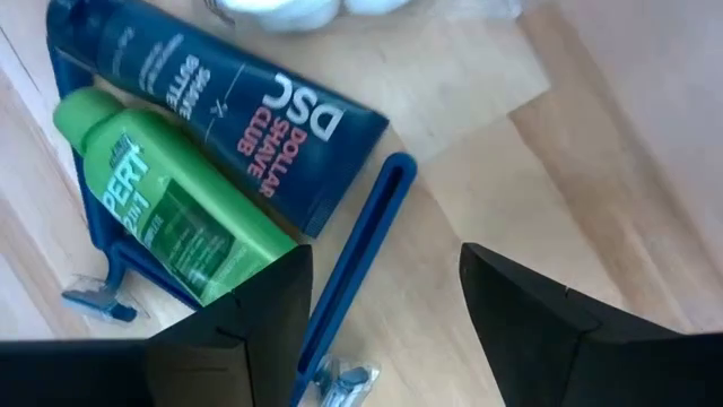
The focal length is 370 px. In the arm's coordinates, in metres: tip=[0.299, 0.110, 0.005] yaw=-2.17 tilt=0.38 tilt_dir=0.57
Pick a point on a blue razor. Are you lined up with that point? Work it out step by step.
Blue razor: at (351, 271)
Going straight down, the gripper lands at: (403, 253)
Gap right in the picture: about -0.014 m
Gap up in the picture: about -0.005 m
Picture right, in the arm's axes = (cos(yaw), sin(yaw)) = (cos(-2.17), sin(-2.17)) = (-0.564, -0.826)
Picture up, in the arm's axes = (-sin(yaw), cos(yaw)) = (0.826, -0.564)
Move = gap right * picture right + gap up * picture up = -0.014 * (-0.564, -0.826) + (-0.005) * (0.826, -0.564) = (0.004, 0.014) m
Goal = tip + move = (0.299, 0.110) + (0.004, 0.014) = (0.303, 0.124) m
Length of the move = sqrt(0.004^2 + 0.014^2) = 0.015 m
Lined up (within 0.02 m)? 0.015 < 0.02, so yes
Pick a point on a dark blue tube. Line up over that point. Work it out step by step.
Dark blue tube: at (226, 113)
Going straight down, the gripper lands at: (403, 253)
Gap right in the picture: about -0.048 m
Gap up in the picture: about 0.044 m
Picture right, in the arm's axes = (cos(yaw), sin(yaw)) = (cos(-2.17), sin(-2.17)) = (-0.564, -0.826)
Picture up, in the arm's axes = (-sin(yaw), cos(yaw)) = (0.826, -0.564)
Move = gap right * picture right + gap up * picture up = -0.048 * (-0.564, -0.826) + 0.044 * (0.826, -0.564) = (0.063, 0.015) m
Goal = tip + move = (0.299, 0.110) + (0.063, 0.015) = (0.362, 0.125) m
Length of the move = sqrt(0.063^2 + 0.015^2) = 0.065 m
Lined up to begin with (within 0.02 m)? 0.065 >= 0.02, so no
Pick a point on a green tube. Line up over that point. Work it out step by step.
Green tube: at (170, 215)
Going straight down, the gripper lands at: (403, 253)
Gap right in the picture: about -0.069 m
Gap up in the picture: about 0.012 m
Picture right, in the arm's axes = (cos(yaw), sin(yaw)) = (cos(-2.17), sin(-2.17)) = (-0.564, -0.826)
Picture up, in the arm's axes = (-sin(yaw), cos(yaw)) = (0.826, -0.564)
Move = gap right * picture right + gap up * picture up = -0.069 * (-0.564, -0.826) + 0.012 * (0.826, -0.564) = (0.049, 0.050) m
Goal = tip + move = (0.299, 0.110) + (0.049, 0.050) = (0.348, 0.160) m
Length of the move = sqrt(0.049^2 + 0.050^2) = 0.070 m
Lined up to begin with (within 0.02 m)? 0.070 >= 0.02, so no
